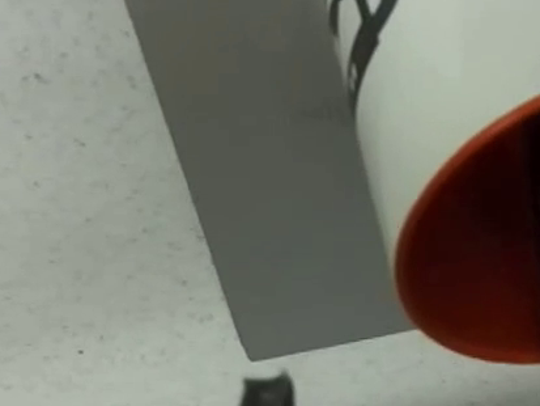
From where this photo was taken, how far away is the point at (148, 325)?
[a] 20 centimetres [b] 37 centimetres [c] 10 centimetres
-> [b] 37 centimetres
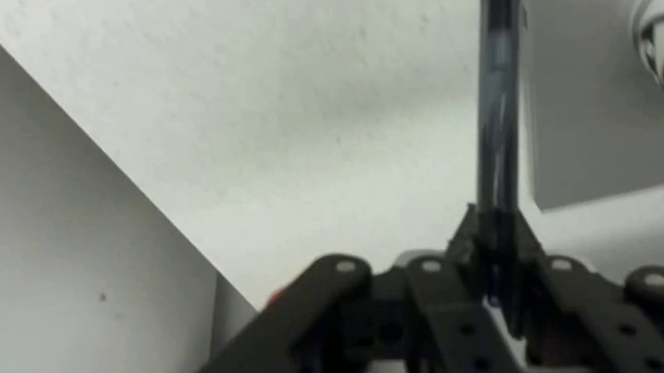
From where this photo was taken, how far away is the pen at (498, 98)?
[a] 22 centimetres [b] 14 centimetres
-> [b] 14 centimetres
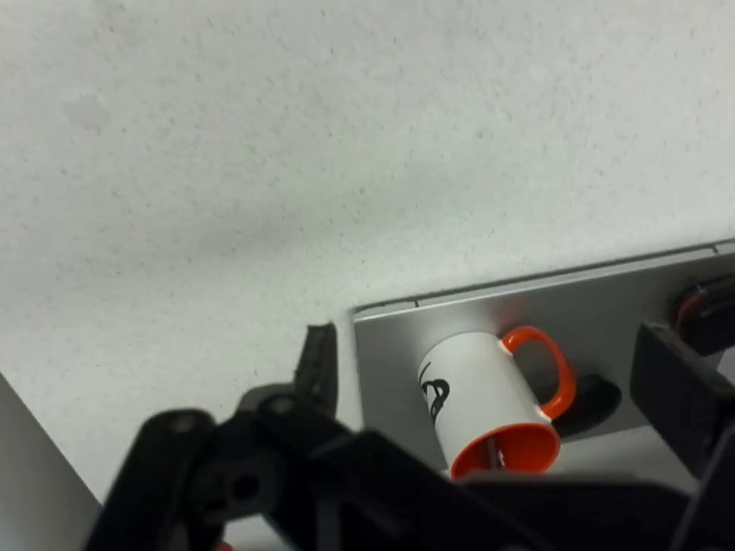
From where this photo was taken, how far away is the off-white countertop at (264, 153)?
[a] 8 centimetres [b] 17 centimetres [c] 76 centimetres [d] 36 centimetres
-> [d] 36 centimetres
